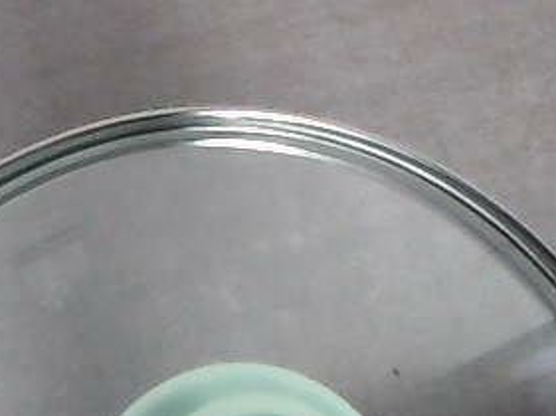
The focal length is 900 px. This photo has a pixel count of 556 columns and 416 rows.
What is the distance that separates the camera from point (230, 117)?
0.172 m

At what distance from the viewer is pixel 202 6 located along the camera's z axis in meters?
0.495

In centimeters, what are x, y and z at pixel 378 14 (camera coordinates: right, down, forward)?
(5.5, -10.6, 50.3)

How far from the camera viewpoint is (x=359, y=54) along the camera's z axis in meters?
0.490

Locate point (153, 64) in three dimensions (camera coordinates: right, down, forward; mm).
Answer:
(-66, -76, 477)

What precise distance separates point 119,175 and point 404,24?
1.178 feet

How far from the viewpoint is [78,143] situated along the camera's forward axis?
16.5 cm

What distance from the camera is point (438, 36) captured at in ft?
1.638

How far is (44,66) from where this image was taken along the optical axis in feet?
1.544

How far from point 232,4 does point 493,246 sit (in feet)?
1.154

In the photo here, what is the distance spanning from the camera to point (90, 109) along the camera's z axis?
462mm

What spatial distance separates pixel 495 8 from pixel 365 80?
9.0cm

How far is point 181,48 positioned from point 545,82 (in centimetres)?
19.6

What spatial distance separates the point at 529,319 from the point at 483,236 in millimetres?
18

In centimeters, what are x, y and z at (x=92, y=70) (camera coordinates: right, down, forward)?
(-9.7, -7.2, 47.2)

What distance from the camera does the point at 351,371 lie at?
0.413 m

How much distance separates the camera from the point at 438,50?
0.495 m
